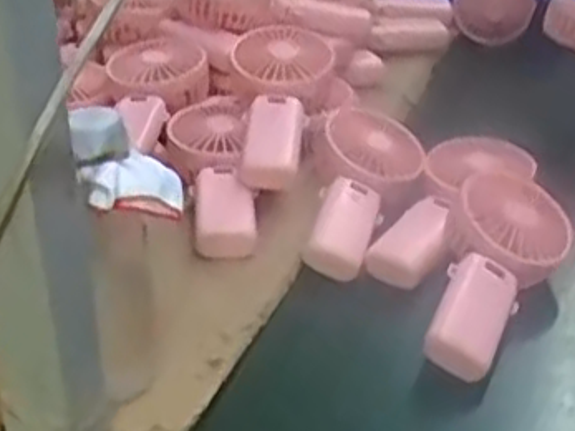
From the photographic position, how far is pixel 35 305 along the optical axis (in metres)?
0.471

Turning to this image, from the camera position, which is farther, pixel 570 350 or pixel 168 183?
pixel 570 350

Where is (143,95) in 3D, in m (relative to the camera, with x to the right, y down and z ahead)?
(-0.119, -0.099, 0.824)

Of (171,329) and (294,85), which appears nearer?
(171,329)

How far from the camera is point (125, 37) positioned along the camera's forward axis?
36.51 inches

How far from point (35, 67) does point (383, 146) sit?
0.447m

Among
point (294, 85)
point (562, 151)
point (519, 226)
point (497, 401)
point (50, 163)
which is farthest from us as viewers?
point (562, 151)

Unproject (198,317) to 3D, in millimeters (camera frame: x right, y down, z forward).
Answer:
(-59, 67, 651)

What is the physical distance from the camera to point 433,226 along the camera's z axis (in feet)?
2.444

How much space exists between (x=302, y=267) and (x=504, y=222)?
0.148 m

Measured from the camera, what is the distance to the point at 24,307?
47.3 centimetres

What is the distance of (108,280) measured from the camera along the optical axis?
0.570m

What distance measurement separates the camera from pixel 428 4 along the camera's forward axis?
1127 mm

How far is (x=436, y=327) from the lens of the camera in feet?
2.053

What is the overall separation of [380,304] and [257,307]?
0.293ft

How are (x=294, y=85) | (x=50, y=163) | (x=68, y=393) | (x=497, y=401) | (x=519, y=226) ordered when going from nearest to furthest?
(x=50, y=163) < (x=68, y=393) < (x=497, y=401) < (x=519, y=226) < (x=294, y=85)

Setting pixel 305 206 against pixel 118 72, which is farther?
pixel 118 72

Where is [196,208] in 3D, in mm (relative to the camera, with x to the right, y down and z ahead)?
(-68, -6, 746)

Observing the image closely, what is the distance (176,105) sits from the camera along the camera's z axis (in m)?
0.851

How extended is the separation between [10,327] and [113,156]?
0.103 metres

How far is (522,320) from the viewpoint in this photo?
671 mm

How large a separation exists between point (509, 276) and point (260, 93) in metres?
0.251

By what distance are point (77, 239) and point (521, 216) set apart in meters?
0.358
